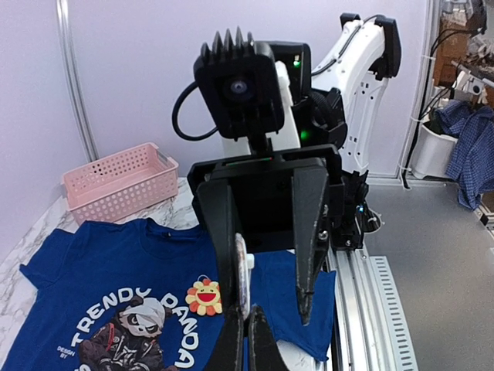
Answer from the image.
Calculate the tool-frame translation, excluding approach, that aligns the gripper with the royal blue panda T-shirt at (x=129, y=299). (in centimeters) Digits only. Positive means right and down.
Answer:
[-20.3, 26.8]
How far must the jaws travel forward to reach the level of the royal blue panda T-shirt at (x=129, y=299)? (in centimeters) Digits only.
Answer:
21.2
